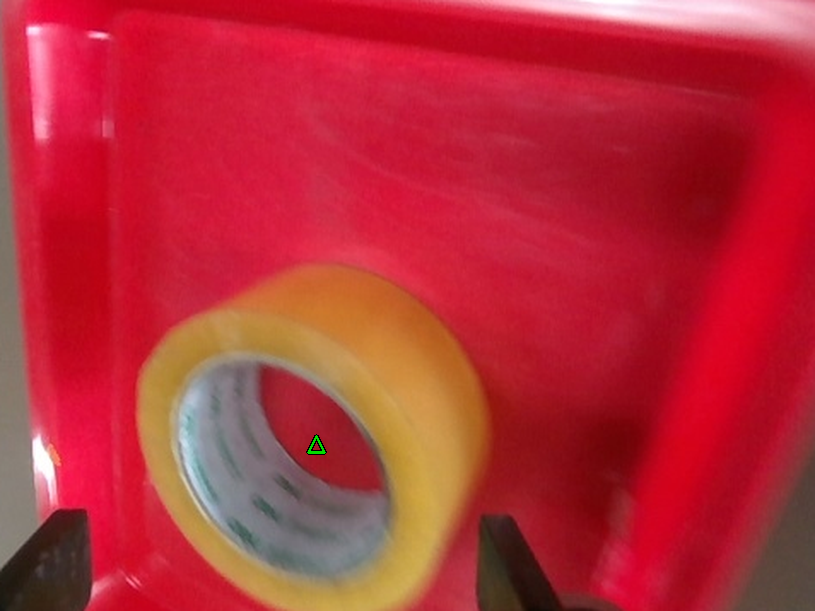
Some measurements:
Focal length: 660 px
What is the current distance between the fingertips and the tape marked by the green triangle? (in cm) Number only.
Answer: 10.0
